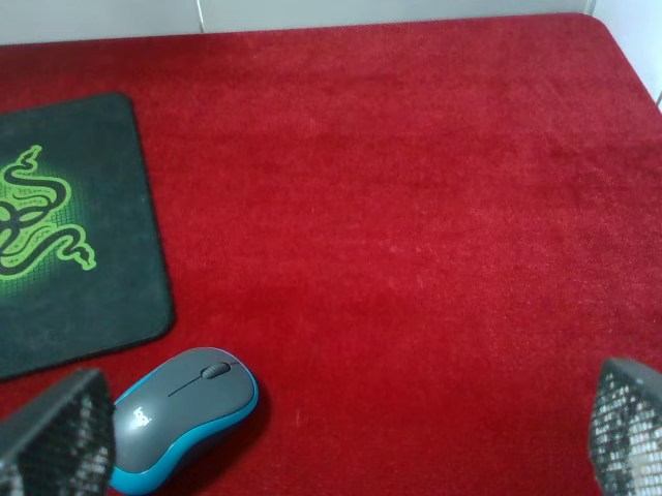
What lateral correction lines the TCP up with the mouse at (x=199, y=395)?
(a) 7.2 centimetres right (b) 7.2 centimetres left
b
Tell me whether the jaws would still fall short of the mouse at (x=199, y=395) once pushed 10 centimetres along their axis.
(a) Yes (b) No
a
